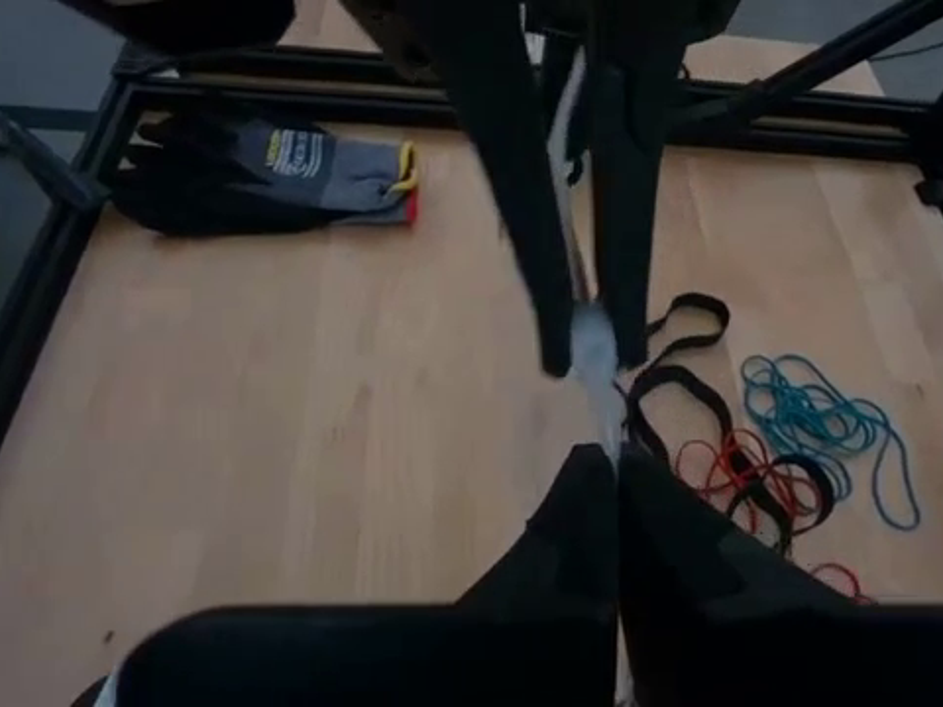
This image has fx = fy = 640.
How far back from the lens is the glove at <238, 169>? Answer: I'd say 48.3 centimetres.
